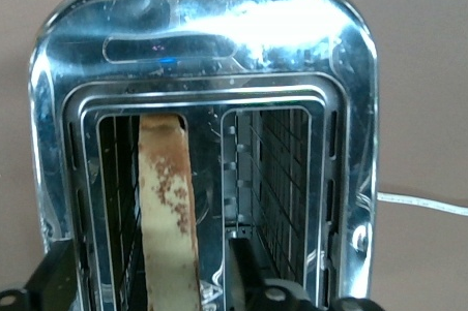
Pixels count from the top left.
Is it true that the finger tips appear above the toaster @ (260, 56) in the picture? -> No.
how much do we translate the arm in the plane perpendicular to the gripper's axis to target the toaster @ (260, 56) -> Right: 4.4 cm, up: 8.1 cm.
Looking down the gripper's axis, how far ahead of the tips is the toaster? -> Approximately 0.5 cm.
